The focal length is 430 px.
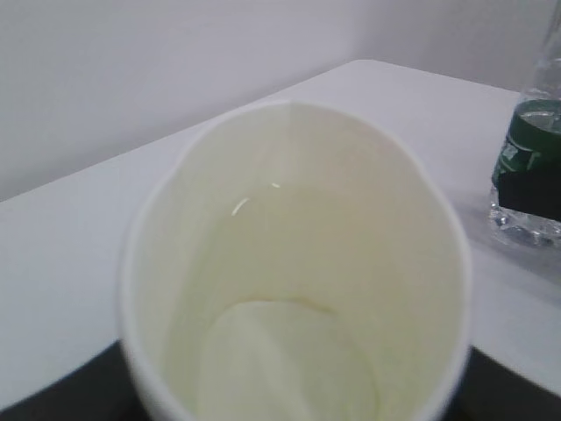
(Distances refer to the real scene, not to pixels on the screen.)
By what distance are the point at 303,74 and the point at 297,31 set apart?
0.060 meters

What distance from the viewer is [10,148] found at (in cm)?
31.8

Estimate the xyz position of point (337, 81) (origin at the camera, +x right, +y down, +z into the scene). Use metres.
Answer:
(0.072, -0.148, 0.555)

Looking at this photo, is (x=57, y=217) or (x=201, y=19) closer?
(x=57, y=217)

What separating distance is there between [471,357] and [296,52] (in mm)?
493

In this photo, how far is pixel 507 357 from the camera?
21.4cm

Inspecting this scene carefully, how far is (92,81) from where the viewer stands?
1.115ft

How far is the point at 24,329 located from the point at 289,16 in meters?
0.405

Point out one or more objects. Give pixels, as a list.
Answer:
- bottle (530, 167)
- cup (289, 264)

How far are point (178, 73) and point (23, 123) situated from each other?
0.453 feet

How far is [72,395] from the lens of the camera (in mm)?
68

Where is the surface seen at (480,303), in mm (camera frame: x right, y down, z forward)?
(112, 60, 244)

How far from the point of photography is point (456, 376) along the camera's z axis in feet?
0.237

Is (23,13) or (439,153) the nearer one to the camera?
(23,13)

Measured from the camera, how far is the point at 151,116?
1.309 feet

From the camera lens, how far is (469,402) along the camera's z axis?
64 millimetres

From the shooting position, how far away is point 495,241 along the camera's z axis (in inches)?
11.39

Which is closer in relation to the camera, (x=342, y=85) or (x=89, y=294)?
(x=89, y=294)
